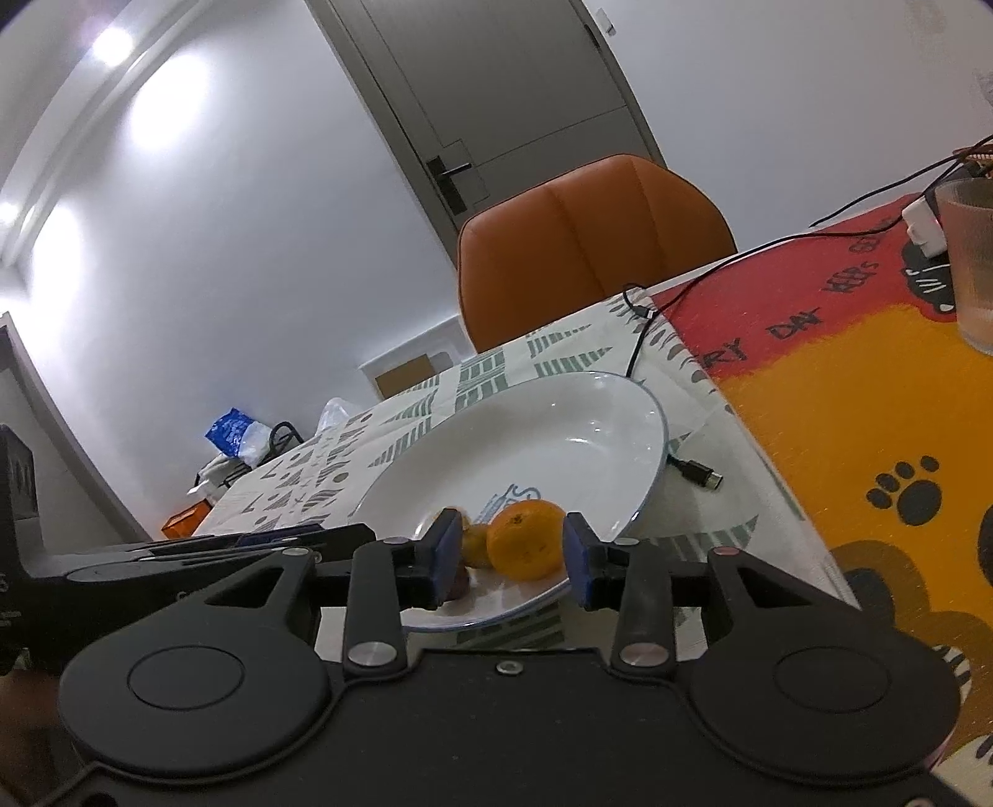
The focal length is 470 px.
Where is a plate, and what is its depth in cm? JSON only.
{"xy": [558, 423], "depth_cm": 31.6}
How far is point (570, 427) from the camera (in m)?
0.309
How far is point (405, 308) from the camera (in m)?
1.769
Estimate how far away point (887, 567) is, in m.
0.137
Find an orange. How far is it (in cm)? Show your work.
Location: (526, 539)
Endpoints: (523, 582), (526, 500)
Span in pixels = sqrt((526 - 523)^2 + (582 - 500)^2) = 82 px
Physical span: about 4.0 cm
Distance = focal length * physical span / span in pixels = 470 * 4.0 / 82 = 22.9 cm
